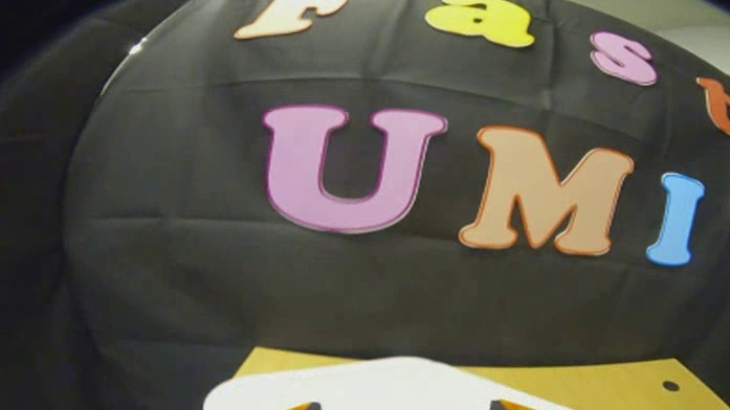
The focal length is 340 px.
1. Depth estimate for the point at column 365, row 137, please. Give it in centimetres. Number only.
59.8
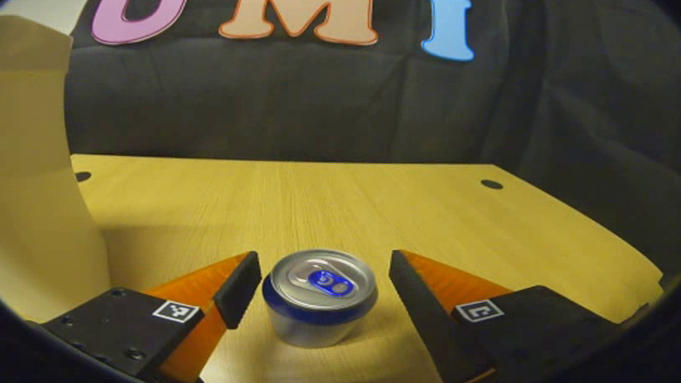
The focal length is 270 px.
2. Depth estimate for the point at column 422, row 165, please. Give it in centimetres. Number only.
72.7
